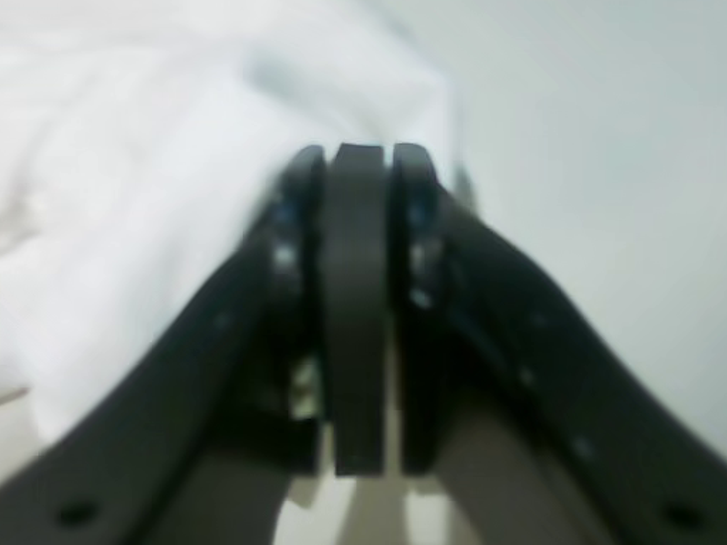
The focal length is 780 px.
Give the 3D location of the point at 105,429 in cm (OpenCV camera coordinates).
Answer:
(-2.2, 1.4, 7.1)

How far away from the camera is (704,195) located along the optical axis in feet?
0.65

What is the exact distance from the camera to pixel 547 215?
20.2 centimetres

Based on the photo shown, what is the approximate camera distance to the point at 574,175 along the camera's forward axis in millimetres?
203

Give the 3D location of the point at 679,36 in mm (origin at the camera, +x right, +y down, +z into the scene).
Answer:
(87, -65, 205)

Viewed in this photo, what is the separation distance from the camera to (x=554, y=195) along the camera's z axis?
0.20 m

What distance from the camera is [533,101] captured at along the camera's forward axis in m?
0.21

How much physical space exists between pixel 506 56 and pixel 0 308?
14.5 centimetres

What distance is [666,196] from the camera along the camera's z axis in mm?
199

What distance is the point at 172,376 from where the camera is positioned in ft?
0.26

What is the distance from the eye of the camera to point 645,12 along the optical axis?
0.21 m

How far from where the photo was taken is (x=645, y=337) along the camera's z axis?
0.19 m

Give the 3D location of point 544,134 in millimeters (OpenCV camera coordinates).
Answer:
(49, -37, 205)

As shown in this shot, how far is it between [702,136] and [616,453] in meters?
0.16
